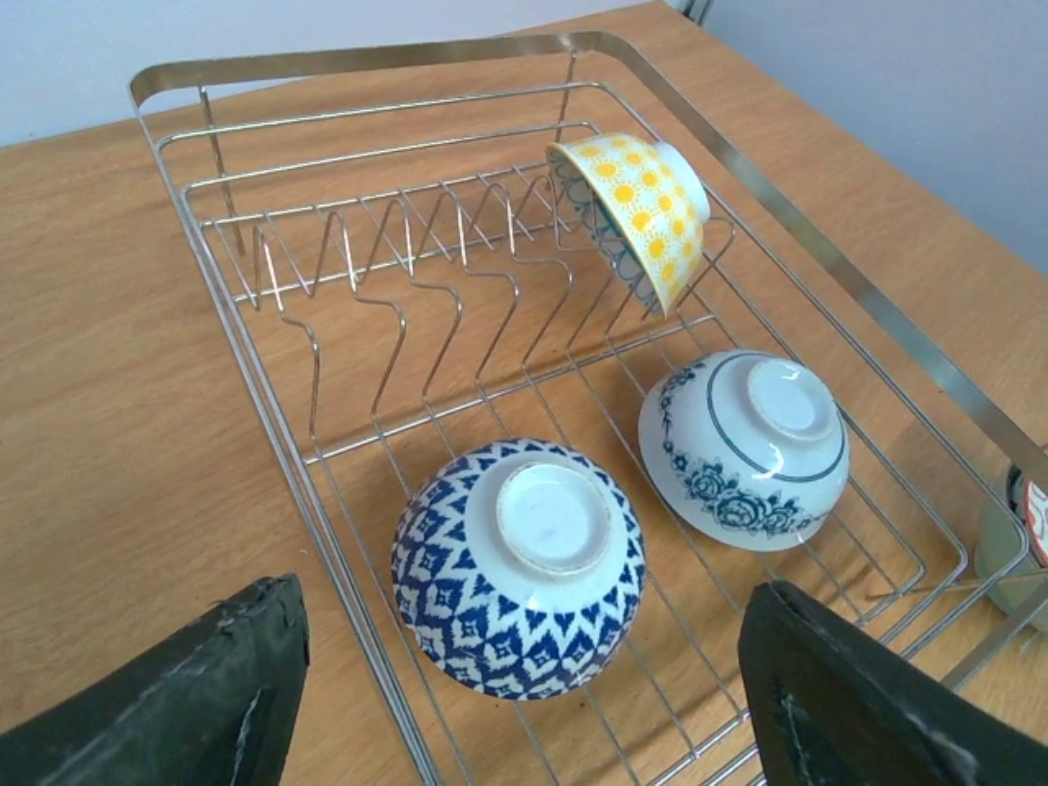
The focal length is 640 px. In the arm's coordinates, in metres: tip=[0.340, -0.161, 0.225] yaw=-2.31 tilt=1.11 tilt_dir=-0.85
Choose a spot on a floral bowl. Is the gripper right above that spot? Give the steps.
Floral bowl: at (744, 434)
Where the gripper would land: (409, 772)
Offset right in the image ≈ 0.140 m
Offset up in the image ≈ 0.141 m
Image right, in the arm's axes = (cos(yaw), sin(yaw)) = (cos(-2.31), sin(-2.31)) = (-0.674, -0.739)
Image up, in the arm's axes = (-sin(yaw), cos(yaw)) = (0.739, -0.674)
Move = offset right × image right + offset up × image up = 0.140 × (-0.674, -0.739) + 0.141 × (0.739, -0.674) = (0.010, -0.198) m
Target = tip + move = (0.340, -0.161) + (0.010, -0.198) = (0.350, -0.359) m
Distance to move = √(0.010² + (-0.198)²) = 0.198 m
Lined up (within 0.02 m)? 0.198 ≥ 0.02, so no
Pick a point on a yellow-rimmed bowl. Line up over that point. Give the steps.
Yellow-rimmed bowl: at (649, 213)
Where the gripper would land: (409, 772)
Offset right in the image ≈ 0.084 m
Offset up in the image ≈ 0.238 m
Image right, in the arm's axes = (cos(yaw), sin(yaw)) = (cos(-2.31), sin(-2.31)) = (-0.674, -0.739)
Image up, in the arm's axes = (-sin(yaw), cos(yaw)) = (0.739, -0.674)
Move = offset right × image right + offset up × image up = 0.084 × (-0.674, -0.739) + 0.238 × (0.739, -0.674) = (0.119, -0.222) m
Target = tip + move = (0.340, -0.161) + (0.119, -0.222) = (0.459, -0.383) m
Distance to move = √(0.119² + (-0.222)²) = 0.252 m
Already lined up (within 0.02 m)? 0.252 ≥ 0.02, so no
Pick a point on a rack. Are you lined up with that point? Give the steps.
Rack: at (428, 315)
Where the gripper would land: (409, 772)
Offset right in the image ≈ -0.018 m, ignoring height (the point only appears right of the landing spot because of the viewpoint)
Offset up in the image ≈ 0.249 m
Image right, in the arm's axes = (cos(yaw), sin(yaw)) = (cos(-2.31), sin(-2.31)) = (-0.674, -0.739)
Image up, in the arm's axes = (-sin(yaw), cos(yaw)) = (0.739, -0.674)
Move = offset right × image right + offset up × image up = -0.018 × (-0.674, -0.739) + 0.249 × (0.739, -0.674) = (0.196, -0.155) m
Target = tip + move = (0.340, -0.161) + (0.196, -0.155) = (0.536, -0.316) m
Distance to move = √(0.196² + (-0.155)²) = 0.250 m
Lined up (within 0.02 m)? 0.250 ≥ 0.02, so no
